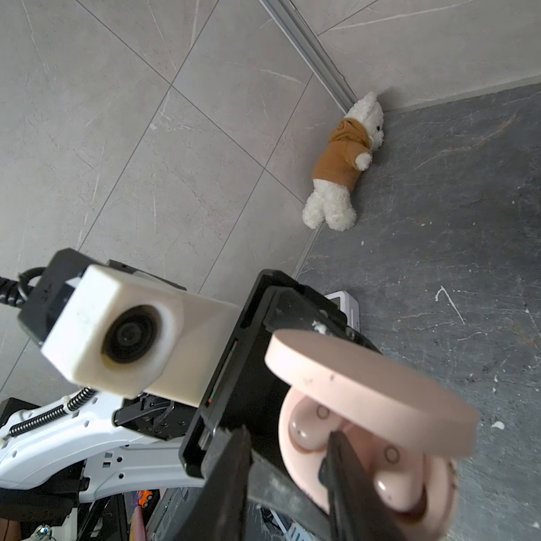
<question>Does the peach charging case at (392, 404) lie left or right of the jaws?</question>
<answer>Right</answer>
